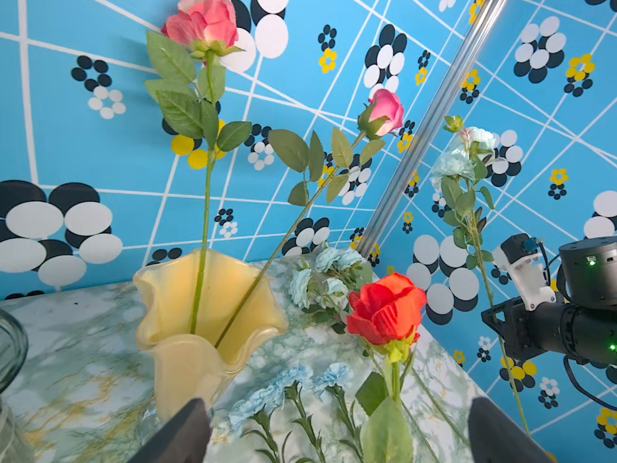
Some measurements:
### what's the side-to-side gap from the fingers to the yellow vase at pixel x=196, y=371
Close to 12.7cm left.

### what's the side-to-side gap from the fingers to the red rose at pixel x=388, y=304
Close to 4.8cm right.

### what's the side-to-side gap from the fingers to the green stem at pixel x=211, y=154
Close to 14.2cm left.

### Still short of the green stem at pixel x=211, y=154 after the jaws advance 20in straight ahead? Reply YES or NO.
NO

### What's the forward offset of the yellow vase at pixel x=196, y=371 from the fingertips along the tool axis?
The yellow vase at pixel x=196, y=371: 14.7cm.

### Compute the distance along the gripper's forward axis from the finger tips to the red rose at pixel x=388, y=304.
Looks like 15.6cm.

